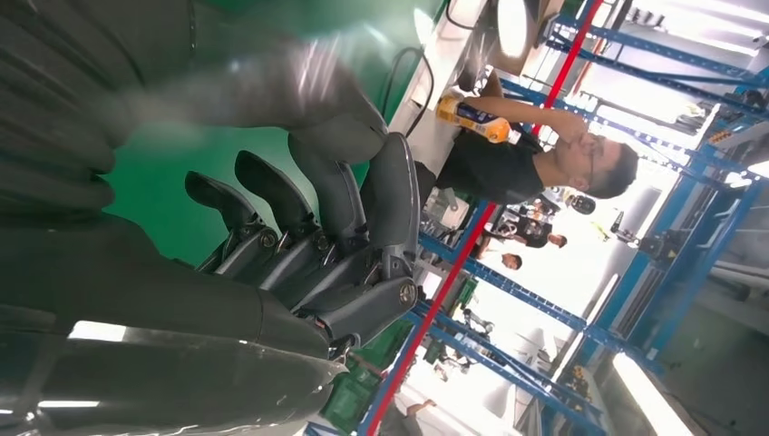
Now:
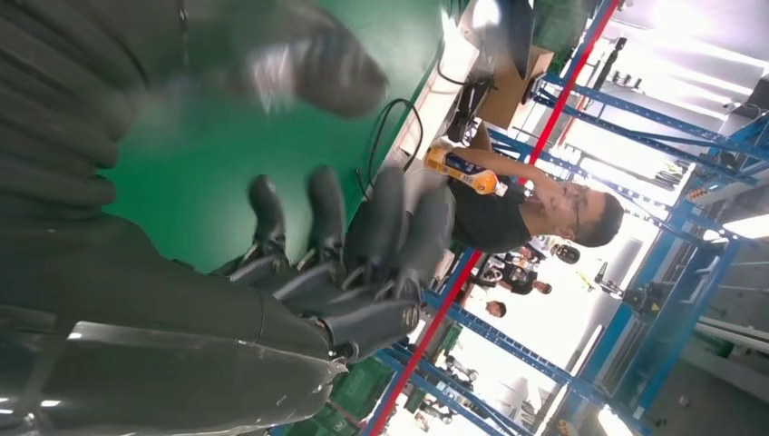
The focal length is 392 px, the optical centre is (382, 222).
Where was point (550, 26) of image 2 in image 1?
out of view
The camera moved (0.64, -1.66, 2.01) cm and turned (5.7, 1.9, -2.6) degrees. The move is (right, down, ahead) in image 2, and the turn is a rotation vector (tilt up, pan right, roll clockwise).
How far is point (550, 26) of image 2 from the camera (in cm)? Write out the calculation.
Match in image 1: out of view, so can't triangulate
Depth ≈ 246.2 cm
